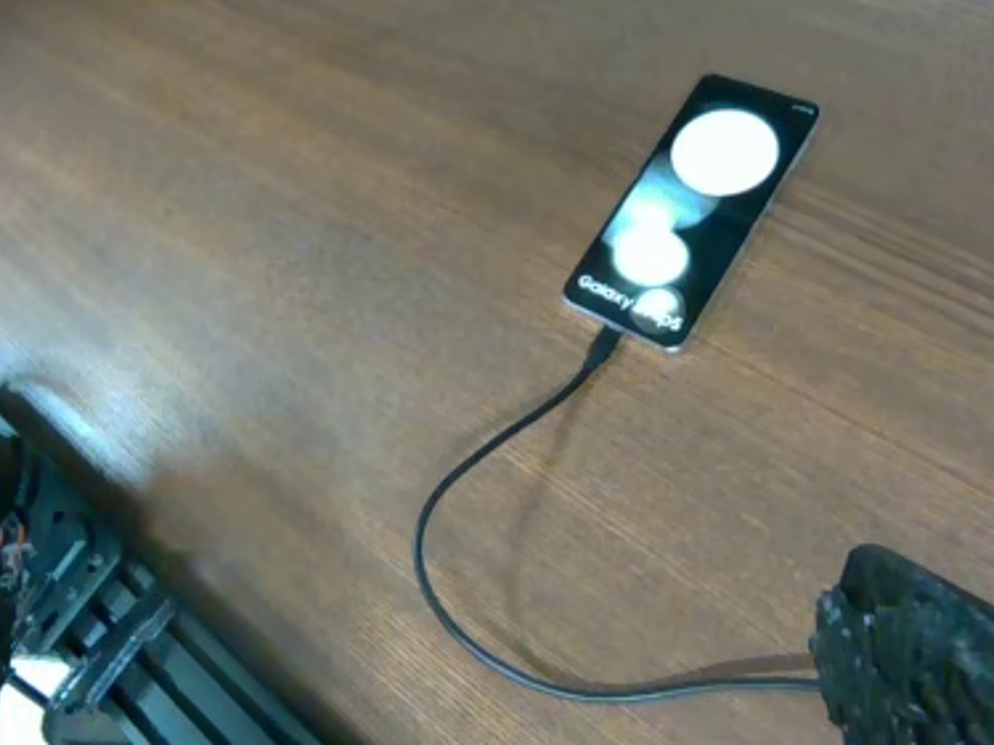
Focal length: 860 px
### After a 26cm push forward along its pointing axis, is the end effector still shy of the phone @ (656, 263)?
Yep.

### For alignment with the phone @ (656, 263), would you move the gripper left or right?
Right.

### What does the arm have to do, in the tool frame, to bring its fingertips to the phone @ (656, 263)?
Right by 11.8cm, down by 11.7cm and forward by 34.3cm.

